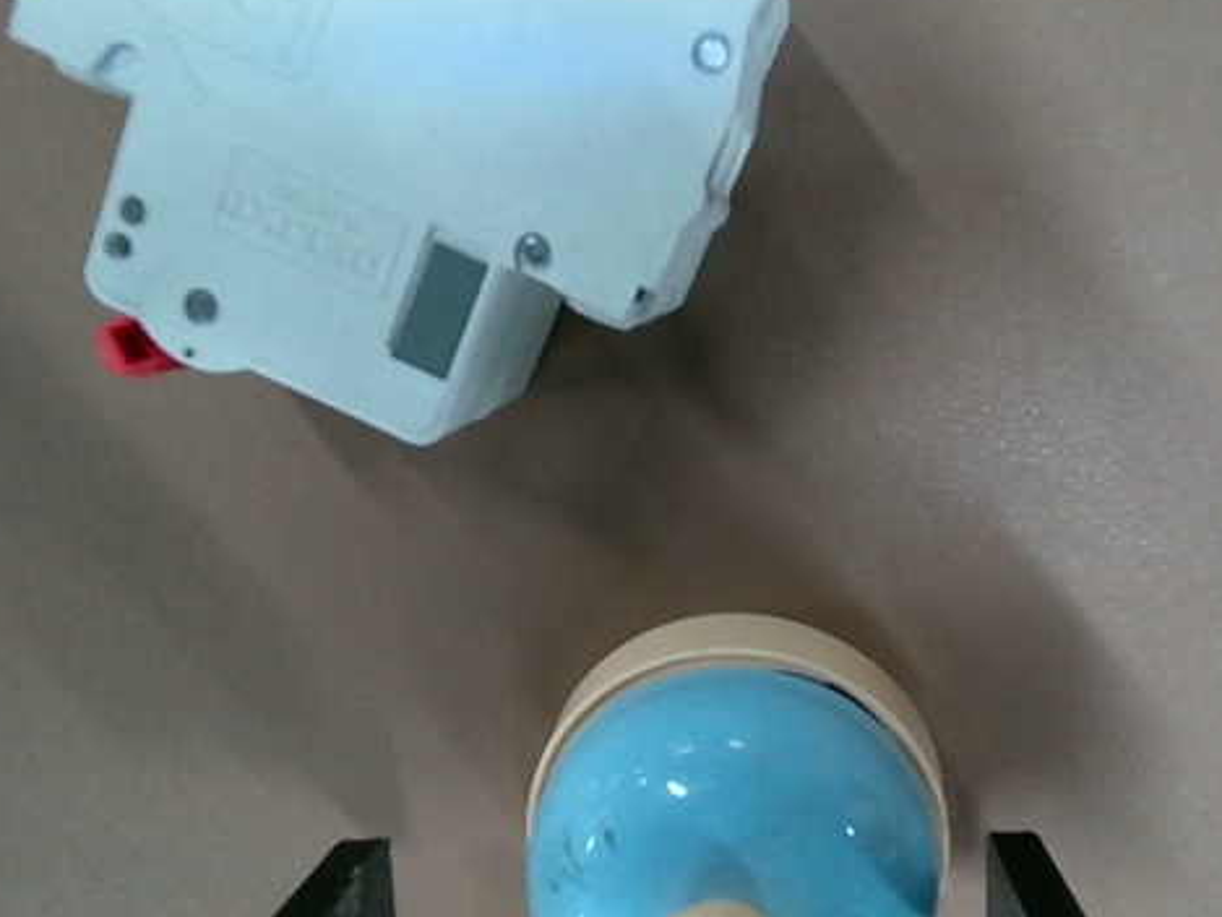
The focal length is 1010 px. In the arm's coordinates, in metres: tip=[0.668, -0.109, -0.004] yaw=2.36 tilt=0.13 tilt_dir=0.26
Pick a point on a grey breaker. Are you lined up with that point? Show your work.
Grey breaker: pixel (402, 155)
Going straight down, the gripper lands at: (689, 852)
Offset right in the picture ~ -0.024 m
Offset up in the picture ~ 0.105 m
Picture right, in the arm's axes = (cos(yaw), sin(yaw)) = (cos(2.36), sin(2.36)) = (-0.710, 0.704)
Picture up, in the arm's axes = (-sin(yaw), cos(yaw)) = (-0.704, -0.710)
Move = offset right * picture right + offset up * picture up = -0.024 * (-0.710, 0.704) + 0.105 * (-0.704, -0.710) = (-0.057, -0.091) m
Goal = tip + move = (0.668, -0.109) + (-0.057, -0.091) = (0.611, -0.200) m
Length of the move = sqrt((-0.057)**2 + (-0.091)**2) = 0.107 m
Lined up (within 0.02 m)? 0.107 >= 0.02, so no
